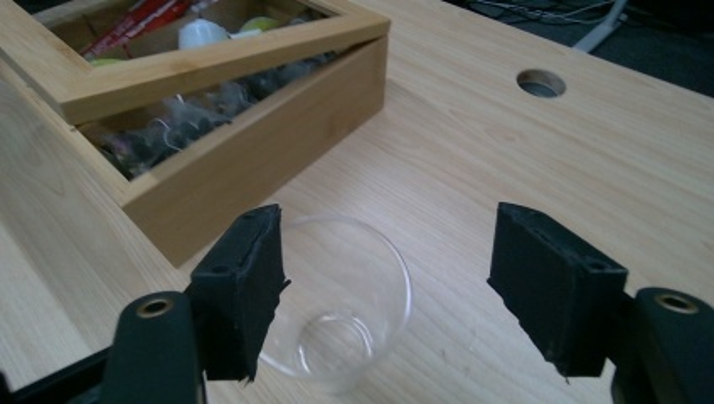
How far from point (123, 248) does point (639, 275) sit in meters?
0.363

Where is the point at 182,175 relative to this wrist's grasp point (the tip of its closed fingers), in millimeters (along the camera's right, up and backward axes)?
(-111, 22, -102)

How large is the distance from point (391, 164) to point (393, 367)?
16.2cm

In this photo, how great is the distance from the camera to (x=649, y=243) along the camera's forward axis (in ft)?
0.867

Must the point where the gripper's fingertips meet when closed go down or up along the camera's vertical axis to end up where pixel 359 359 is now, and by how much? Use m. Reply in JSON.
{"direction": "down", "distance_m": 0.087}

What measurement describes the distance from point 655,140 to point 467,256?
223 millimetres

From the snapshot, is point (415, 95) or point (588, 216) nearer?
point (588, 216)

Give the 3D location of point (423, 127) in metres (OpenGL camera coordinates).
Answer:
(0.062, 0.069, -0.338)

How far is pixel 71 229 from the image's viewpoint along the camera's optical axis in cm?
27.1

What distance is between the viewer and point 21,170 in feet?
1.005

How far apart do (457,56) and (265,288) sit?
39.4cm

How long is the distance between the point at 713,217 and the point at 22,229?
52.1cm

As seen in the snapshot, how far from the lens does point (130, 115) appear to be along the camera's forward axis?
9.79 inches

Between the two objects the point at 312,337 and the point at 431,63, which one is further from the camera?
the point at 431,63

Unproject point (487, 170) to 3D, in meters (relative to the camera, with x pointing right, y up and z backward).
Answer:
(0.110, 0.026, -0.306)

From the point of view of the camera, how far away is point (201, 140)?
222 mm

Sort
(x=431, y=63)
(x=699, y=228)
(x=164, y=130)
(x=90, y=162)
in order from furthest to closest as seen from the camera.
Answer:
(x=431, y=63) > (x=699, y=228) > (x=164, y=130) > (x=90, y=162)

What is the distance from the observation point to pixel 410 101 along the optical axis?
36.0 cm

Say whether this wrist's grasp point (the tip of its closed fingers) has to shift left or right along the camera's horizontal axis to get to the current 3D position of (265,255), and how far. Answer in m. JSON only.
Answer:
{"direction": "left", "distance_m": 0.029}

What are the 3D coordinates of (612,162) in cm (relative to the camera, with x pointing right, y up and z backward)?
(21.8, 3.4, -31.0)

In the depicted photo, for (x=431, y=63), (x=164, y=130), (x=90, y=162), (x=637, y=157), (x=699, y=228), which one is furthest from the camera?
(x=431, y=63)

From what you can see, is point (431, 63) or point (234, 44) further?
point (431, 63)

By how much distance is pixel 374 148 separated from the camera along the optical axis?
0.322 m

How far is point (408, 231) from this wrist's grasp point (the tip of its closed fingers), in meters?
0.161

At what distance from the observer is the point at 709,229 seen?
0.271 meters

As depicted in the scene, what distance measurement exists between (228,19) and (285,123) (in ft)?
0.509

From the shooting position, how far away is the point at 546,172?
30.4 centimetres
